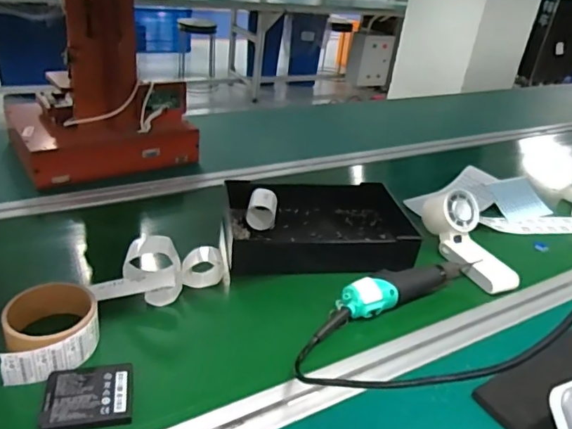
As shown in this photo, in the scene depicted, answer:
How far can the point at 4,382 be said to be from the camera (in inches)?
17.65

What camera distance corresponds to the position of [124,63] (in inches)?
29.96

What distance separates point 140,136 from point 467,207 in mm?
522

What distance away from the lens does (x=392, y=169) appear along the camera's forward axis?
6.893ft

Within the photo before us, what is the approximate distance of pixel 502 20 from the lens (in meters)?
2.376

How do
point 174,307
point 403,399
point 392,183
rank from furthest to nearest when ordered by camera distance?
1. point 392,183
2. point 174,307
3. point 403,399

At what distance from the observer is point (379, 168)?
2128 millimetres

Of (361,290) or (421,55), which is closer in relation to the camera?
(361,290)

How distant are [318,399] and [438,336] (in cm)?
18.2

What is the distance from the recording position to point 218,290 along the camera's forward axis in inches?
23.87

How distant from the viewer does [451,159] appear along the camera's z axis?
201.5cm

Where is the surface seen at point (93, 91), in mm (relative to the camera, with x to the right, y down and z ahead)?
(-310, -198, 790)

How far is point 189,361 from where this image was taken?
0.520 metres

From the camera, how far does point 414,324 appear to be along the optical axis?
0.596 metres

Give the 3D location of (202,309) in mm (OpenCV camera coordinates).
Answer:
(-97, 111, 580)

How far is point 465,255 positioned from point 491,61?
2150mm

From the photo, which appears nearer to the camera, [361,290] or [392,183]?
[361,290]

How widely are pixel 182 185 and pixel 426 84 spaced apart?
85.55 inches

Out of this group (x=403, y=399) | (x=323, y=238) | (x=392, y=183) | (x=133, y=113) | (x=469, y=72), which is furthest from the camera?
(x=469, y=72)

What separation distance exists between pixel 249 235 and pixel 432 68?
224.6 centimetres

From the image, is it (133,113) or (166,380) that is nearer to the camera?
(166,380)

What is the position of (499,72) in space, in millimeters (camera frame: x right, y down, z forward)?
(1120, -745, 2555)

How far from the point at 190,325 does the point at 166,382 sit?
0.084m
